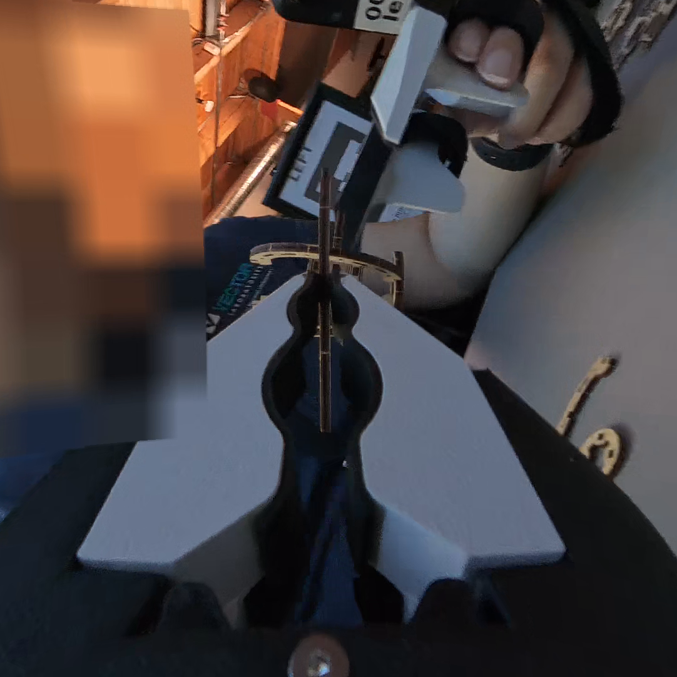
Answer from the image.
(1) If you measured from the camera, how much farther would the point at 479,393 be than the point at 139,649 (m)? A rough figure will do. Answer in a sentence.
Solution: Depth-wise, the point at 479,393 exceeds the point at 139,649 by 0.04 meters.
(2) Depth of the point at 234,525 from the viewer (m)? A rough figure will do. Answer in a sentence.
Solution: In this image, the depth of the point at 234,525 is roughly 0.07 meters.
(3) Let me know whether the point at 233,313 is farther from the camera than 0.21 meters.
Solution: yes
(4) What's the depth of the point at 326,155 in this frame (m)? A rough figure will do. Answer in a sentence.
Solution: The distance between the camera and the point at 326,155 comes out to 0.91 meters.
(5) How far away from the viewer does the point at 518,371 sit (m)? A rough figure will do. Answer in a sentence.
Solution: From the viewpoint of this photo, the point at 518,371 is 0.30 meters away.
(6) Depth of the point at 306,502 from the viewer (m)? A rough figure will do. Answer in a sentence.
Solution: The depth of the point at 306,502 is 0.39 meters.
